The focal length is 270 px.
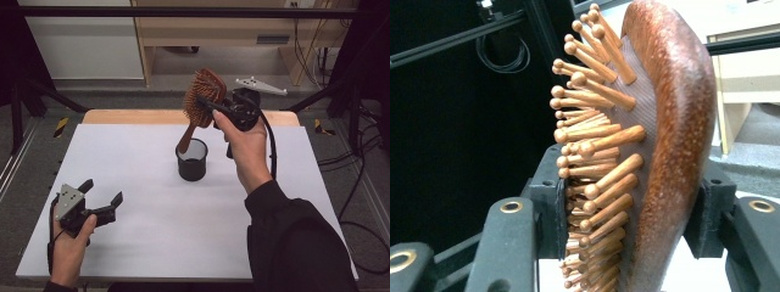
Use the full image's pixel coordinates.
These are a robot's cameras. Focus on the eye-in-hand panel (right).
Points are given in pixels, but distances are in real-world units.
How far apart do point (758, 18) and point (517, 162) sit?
1.306 metres

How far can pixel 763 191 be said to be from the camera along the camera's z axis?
1.177 m

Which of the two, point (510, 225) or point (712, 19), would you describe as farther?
point (712, 19)

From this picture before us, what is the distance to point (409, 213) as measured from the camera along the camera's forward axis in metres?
1.140

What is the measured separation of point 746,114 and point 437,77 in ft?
5.730

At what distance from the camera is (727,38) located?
106.7cm

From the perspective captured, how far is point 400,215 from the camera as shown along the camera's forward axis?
111.5cm

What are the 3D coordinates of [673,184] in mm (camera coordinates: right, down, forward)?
(21, 9, 61)

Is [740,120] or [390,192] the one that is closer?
[390,192]

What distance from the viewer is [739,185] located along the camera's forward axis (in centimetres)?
125.3

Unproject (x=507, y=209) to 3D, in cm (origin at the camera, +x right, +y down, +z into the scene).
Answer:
(-2.2, 1.8, 7.5)

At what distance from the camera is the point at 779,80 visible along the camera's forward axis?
43.58 inches

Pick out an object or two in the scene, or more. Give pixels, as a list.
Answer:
- hairbrush (650,151)

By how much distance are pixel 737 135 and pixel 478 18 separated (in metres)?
1.542

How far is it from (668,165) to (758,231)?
28 millimetres

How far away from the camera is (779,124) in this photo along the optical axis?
4.974 feet

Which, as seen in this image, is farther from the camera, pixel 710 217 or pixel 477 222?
pixel 477 222

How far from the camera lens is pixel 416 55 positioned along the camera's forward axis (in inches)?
41.30
